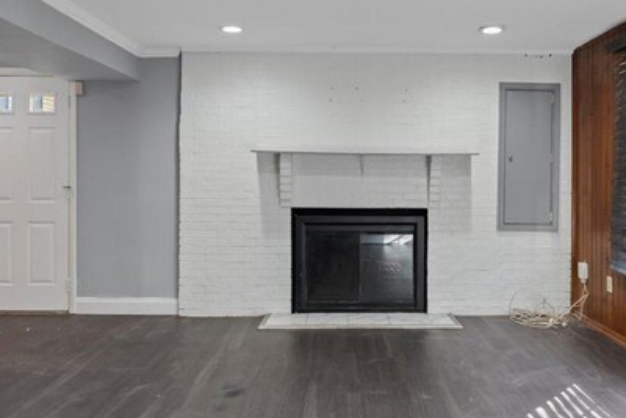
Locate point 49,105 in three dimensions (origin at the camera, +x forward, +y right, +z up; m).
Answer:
(5.24, -2.26, 0.89)

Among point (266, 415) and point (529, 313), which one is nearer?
point (266, 415)

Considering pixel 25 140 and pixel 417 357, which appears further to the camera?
pixel 25 140

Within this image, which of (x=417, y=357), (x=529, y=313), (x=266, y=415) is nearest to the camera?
(x=266, y=415)

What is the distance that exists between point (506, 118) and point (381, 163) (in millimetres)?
1154

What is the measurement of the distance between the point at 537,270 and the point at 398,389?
2.26 meters

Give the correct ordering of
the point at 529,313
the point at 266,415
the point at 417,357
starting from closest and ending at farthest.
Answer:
the point at 266,415
the point at 417,357
the point at 529,313

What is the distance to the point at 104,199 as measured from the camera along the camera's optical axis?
5.18 metres

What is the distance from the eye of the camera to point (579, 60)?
468 cm

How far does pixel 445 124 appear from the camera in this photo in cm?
491

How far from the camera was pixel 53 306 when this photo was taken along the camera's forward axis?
5269mm

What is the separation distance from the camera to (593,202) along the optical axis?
443 centimetres

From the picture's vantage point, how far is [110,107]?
5.17 meters

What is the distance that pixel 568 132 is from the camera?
15.8 ft

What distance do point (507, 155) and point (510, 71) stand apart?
0.73m

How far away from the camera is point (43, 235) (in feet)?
17.3

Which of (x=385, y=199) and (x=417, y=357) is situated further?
(x=385, y=199)

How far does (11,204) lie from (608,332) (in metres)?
5.04

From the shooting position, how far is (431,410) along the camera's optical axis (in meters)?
2.89

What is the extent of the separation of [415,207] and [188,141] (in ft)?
6.64

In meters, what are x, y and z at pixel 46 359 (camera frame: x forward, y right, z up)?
(3.97, -1.73, -0.98)

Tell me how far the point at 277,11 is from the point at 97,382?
2554 mm

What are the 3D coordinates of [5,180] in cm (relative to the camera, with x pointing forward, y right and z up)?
(529, -265, 24)
